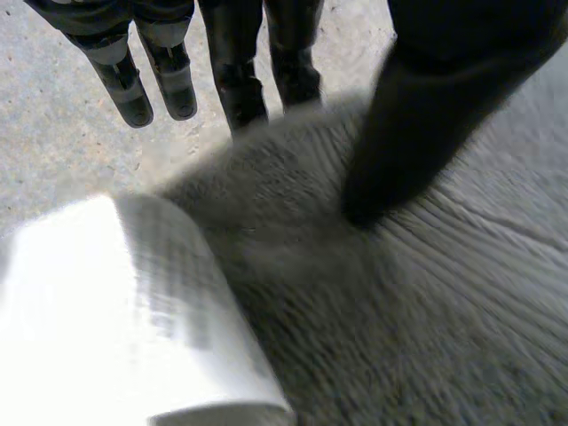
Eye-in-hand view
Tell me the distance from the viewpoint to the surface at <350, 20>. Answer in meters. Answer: 0.551 m
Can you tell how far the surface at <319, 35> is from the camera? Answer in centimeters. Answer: 53.5 cm
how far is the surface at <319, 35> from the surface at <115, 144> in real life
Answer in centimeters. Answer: 34.1 cm
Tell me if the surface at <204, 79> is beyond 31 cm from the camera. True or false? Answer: True
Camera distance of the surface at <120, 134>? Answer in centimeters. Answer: 45.8 cm
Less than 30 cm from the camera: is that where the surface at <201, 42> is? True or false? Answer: False
